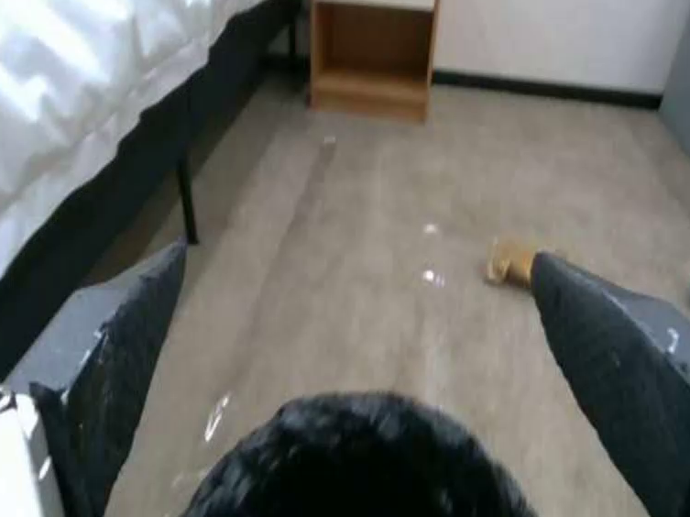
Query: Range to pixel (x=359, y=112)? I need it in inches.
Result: 60.9 inches, roughly.
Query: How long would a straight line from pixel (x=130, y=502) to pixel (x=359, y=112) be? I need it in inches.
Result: Roughly 46.7 inches.
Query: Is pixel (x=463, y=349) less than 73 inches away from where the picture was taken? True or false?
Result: True
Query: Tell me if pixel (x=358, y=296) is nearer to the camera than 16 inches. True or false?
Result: False
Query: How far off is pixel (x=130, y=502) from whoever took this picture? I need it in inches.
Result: About 23.9 inches.
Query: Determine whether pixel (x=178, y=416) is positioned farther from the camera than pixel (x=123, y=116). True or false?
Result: True
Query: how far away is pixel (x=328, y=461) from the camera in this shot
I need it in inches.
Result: The camera is 14.2 inches from pixel (x=328, y=461).
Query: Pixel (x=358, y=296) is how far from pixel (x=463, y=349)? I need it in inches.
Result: Approximately 8.6 inches.
